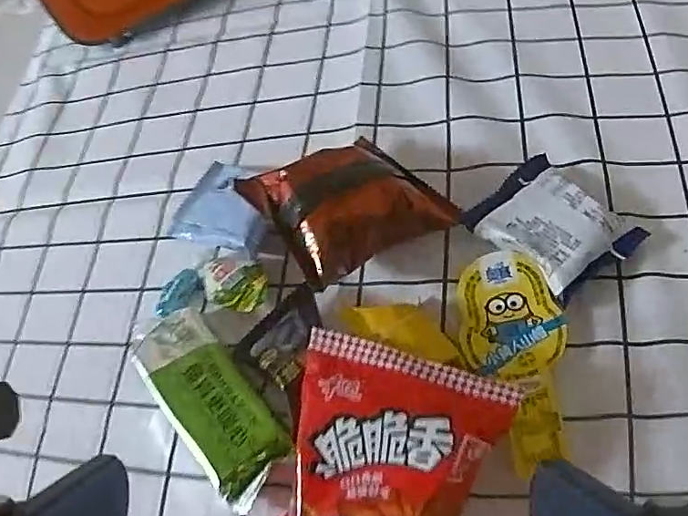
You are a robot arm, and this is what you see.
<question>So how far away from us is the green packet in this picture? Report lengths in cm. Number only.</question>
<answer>33.6</answer>
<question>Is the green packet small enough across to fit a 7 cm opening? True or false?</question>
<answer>true</answer>
